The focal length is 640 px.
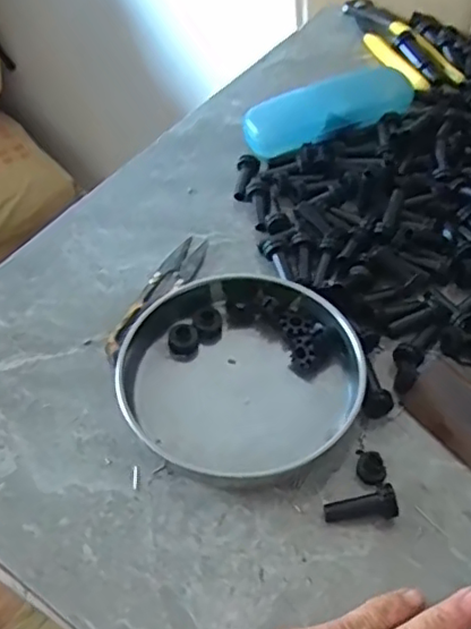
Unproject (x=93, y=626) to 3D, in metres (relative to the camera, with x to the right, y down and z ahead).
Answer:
(-0.069, 0.152, 0.304)

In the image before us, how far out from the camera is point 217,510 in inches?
13.41

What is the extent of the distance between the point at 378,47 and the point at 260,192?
9.85 inches

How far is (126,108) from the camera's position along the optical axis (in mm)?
1676

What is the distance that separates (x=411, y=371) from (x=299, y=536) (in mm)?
120

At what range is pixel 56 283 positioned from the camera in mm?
458

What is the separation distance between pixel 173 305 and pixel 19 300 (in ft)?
0.375

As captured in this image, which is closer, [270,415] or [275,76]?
[270,415]

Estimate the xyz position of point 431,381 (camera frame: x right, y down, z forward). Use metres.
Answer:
(0.115, 0.039, 0.370)

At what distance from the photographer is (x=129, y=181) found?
51.8 centimetres

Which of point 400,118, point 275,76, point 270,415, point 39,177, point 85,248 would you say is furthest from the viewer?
point 39,177

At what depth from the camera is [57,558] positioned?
12.96 inches

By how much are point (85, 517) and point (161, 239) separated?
21.6 centimetres

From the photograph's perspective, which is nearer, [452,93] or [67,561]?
[67,561]

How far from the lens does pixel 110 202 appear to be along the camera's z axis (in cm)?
50.4

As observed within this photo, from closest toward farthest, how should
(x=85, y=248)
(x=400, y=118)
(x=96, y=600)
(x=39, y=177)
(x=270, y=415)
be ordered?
(x=96, y=600) < (x=270, y=415) < (x=85, y=248) < (x=400, y=118) < (x=39, y=177)

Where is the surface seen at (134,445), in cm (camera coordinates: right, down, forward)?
(-5.9, 7.6, 36.7)

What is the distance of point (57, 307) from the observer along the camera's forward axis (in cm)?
44.3

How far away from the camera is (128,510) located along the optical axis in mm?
346

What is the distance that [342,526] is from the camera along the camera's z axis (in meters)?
0.334

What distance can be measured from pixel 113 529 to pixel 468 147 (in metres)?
0.392

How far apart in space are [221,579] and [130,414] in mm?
105

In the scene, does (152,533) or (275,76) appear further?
(275,76)
